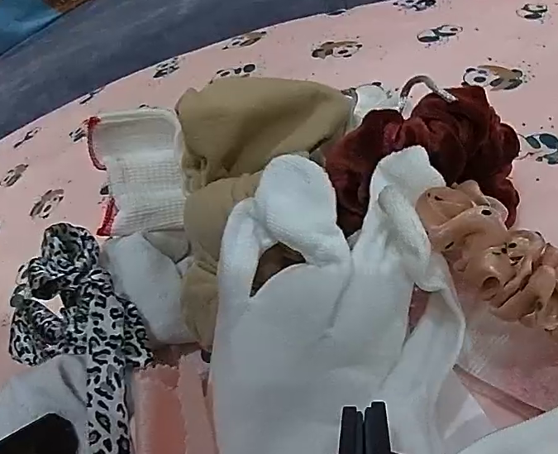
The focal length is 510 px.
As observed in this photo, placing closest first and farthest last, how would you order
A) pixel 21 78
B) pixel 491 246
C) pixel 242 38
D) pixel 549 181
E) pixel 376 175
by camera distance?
pixel 491 246 < pixel 376 175 < pixel 549 181 < pixel 242 38 < pixel 21 78

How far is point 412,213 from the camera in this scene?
0.130 metres

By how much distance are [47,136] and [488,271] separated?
422mm

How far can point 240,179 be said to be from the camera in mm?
168

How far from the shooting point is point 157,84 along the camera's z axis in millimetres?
403

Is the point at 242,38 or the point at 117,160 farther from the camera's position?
the point at 242,38

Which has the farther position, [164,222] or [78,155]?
[78,155]

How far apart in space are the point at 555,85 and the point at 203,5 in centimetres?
45.9

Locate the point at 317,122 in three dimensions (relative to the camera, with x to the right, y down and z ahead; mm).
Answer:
(13, -37, 178)

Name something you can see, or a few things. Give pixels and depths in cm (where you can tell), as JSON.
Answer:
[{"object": "peach scrunchie", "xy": [528, 275], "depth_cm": 11.7}, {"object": "red-trimmed white sock", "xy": [140, 168], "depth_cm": 21.0}, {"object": "white glove", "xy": [297, 325], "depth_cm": 13.0}, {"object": "dark red scrunchie", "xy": [437, 143]}]

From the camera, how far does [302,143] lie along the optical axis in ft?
0.578

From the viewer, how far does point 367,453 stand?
0.093m

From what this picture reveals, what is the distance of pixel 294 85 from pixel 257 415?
110 mm

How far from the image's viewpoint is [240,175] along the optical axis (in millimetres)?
175

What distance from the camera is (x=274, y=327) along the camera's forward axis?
131 mm

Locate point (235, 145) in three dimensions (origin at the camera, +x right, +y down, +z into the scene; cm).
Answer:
(-1.5, -2.7, 17.2)

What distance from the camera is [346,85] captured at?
0.303 m

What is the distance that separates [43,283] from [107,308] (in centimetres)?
3.1
